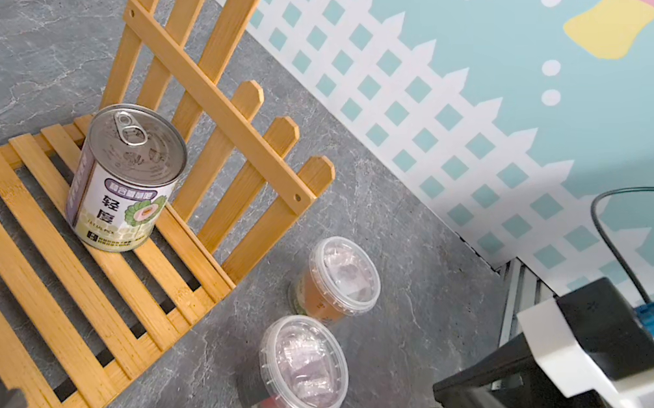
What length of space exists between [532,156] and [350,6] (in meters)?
0.338

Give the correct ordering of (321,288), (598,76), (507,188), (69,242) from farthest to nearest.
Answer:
1. (507,188)
2. (598,76)
3. (321,288)
4. (69,242)

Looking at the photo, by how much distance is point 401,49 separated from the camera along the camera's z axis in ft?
2.311

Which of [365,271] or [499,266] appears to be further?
[499,266]

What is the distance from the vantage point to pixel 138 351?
0.961ft

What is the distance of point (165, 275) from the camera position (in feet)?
1.115

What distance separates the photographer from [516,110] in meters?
0.682

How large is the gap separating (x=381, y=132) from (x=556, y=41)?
25.9 centimetres

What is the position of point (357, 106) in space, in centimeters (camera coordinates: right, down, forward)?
(4.6, -15.9, 76.7)

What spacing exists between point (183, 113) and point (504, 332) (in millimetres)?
491

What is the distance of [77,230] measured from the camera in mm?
307

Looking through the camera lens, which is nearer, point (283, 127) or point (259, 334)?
point (283, 127)

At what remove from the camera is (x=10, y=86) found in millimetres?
365

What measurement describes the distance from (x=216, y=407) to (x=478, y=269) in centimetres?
46.0

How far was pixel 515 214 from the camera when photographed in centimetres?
74.0

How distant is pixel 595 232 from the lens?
70.8 cm

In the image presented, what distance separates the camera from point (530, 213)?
730 millimetres

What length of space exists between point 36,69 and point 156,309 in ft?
0.928

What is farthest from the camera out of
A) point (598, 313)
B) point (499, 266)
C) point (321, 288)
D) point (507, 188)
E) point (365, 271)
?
point (499, 266)

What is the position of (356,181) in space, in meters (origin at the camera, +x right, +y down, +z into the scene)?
(0.035, -0.031, 0.634)

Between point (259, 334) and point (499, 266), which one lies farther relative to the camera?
point (499, 266)

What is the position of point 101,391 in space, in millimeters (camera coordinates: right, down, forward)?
(-146, 114, 264)

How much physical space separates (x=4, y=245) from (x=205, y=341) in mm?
171
